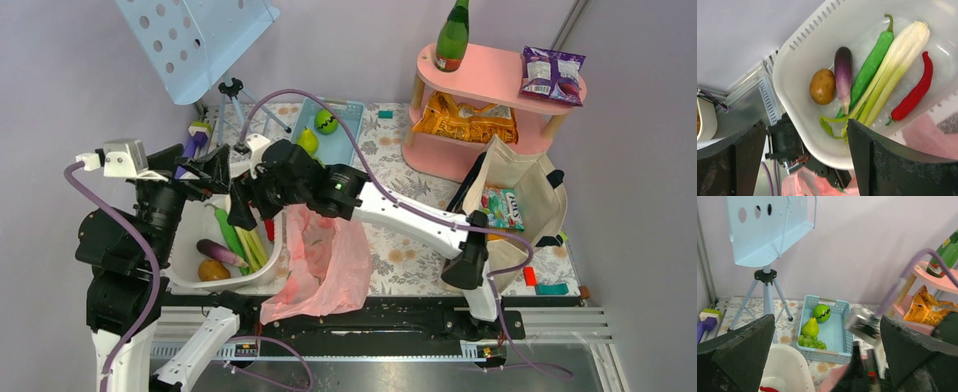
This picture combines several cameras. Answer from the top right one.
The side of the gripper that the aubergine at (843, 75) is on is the right.
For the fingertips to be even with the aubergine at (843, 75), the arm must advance 8.8 in.
